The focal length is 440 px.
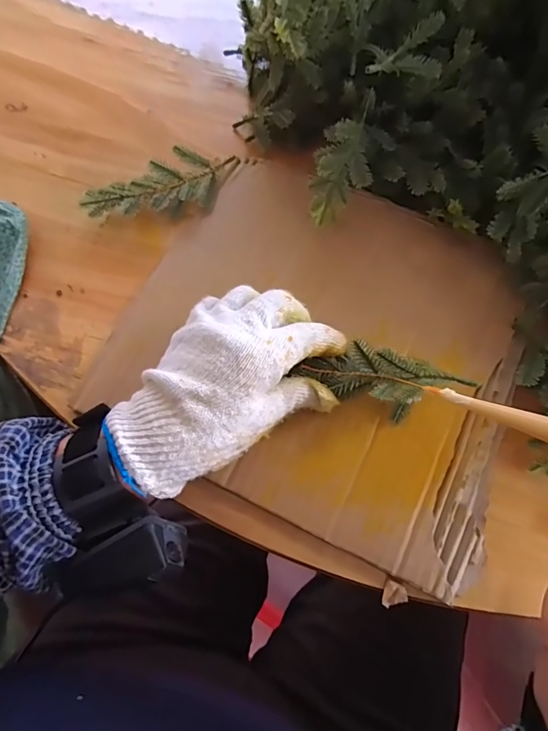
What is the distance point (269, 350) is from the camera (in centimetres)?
25.2

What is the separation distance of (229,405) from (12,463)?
123mm

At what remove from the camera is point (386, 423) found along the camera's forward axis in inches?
11.74

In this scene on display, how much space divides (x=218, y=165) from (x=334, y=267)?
0.441ft

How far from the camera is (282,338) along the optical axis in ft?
0.86

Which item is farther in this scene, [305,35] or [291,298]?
[305,35]

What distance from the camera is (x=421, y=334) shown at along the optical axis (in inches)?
12.49

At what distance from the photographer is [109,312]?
33.5cm

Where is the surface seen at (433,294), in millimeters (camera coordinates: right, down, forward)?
(118, -53, 326)

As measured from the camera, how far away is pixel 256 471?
29.0 cm

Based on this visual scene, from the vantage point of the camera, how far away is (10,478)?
0.773ft

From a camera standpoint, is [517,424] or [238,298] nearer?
[517,424]

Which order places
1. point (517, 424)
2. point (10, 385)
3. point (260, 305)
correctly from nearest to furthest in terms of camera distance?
point (517, 424) → point (260, 305) → point (10, 385)

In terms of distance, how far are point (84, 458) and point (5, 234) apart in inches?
7.85

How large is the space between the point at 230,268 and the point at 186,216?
6.6cm

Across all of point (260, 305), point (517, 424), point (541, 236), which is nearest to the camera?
point (517, 424)

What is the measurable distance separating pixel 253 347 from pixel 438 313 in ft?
0.50

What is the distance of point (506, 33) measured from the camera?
0.33 metres

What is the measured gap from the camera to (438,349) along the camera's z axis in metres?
0.31

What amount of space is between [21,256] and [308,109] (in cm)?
25.5

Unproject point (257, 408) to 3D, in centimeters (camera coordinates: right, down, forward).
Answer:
(-1.0, 2.5, 25.8)

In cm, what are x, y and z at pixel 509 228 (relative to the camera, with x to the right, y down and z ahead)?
(16.3, -9.5, 30.5)

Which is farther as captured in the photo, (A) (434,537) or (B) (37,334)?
(B) (37,334)
